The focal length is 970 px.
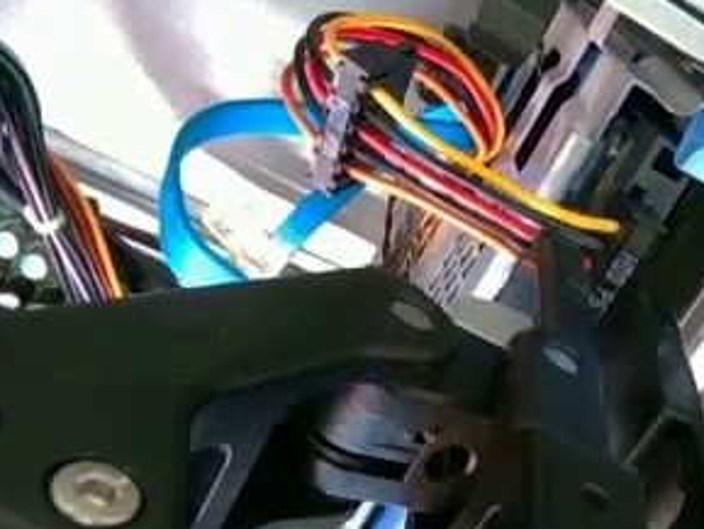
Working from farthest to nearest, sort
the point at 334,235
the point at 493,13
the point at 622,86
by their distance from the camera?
the point at 334,235 > the point at 622,86 > the point at 493,13

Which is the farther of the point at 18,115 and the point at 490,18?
the point at 18,115

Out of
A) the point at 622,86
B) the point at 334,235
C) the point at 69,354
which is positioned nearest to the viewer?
the point at 69,354

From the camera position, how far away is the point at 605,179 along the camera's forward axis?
15.9 centimetres

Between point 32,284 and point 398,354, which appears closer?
point 398,354

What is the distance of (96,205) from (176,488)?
7.36 inches

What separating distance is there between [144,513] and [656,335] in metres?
0.09

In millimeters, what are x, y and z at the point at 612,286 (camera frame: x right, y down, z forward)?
(42, 3, 152)

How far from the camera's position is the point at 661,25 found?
0.13 m

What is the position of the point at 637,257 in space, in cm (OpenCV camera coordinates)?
(4.5, -0.1, 15.0)

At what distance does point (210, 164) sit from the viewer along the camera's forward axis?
31.4 centimetres

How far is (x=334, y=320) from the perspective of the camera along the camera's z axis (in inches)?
4.25

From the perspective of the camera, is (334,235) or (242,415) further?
(334,235)

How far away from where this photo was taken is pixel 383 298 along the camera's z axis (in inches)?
4.57

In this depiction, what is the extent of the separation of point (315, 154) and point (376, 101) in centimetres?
1.5

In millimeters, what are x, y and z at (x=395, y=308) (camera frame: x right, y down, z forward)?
(5, 5, 116)

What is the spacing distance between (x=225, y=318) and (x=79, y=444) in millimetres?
26

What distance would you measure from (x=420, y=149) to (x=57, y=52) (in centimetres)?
18.7

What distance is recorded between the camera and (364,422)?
4.36 inches

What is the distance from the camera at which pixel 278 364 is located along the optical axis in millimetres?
97

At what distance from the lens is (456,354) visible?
0.12m

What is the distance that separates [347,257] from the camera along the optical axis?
310 millimetres

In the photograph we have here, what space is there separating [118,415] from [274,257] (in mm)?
184
